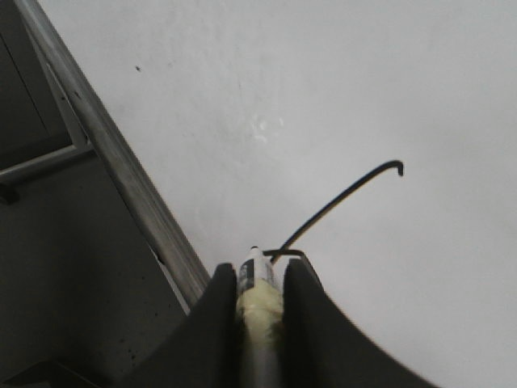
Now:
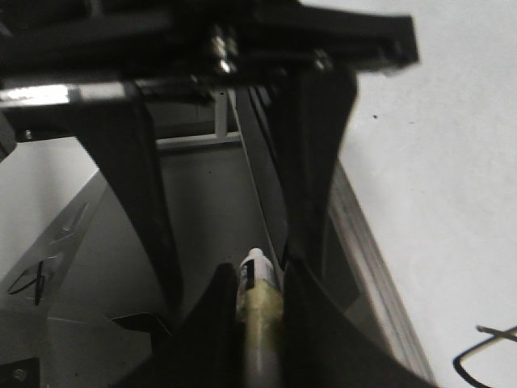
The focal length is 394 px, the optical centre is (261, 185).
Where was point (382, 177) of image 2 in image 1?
[156, 129]
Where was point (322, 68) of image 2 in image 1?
out of view
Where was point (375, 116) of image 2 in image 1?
[137, 68]
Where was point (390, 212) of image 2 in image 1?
[170, 162]
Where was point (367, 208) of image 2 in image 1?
[148, 166]
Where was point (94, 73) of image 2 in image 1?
moved
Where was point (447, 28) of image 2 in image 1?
out of view
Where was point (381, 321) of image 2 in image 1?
[178, 276]
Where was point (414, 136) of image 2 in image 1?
[174, 77]
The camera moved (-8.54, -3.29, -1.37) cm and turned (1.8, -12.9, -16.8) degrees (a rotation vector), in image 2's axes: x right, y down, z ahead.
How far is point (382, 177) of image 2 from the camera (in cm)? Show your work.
Same point in image 1: (156, 129)
Lens distortion: small
Without the rotation = (156, 129) rotated by (-1.8, 12.9, 16.8) degrees = (264, 129)
Parallax in x = 264 - 382 = -118 px
Pixels from centre = 264 - 261 = 3 px
Depth = (focal length * move right - pixels from centre * move ahead) / parallax = (394 * (-8.54) - 3 * (-1.37)) / (-118) = (-3364.76 - (-4.11)) / (-118) = -3360.65 / (-118) = 28.5 cm
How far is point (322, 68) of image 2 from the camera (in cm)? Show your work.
Same point in image 1: out of view, so can't triangulate
Depth ≈ 13.6 cm
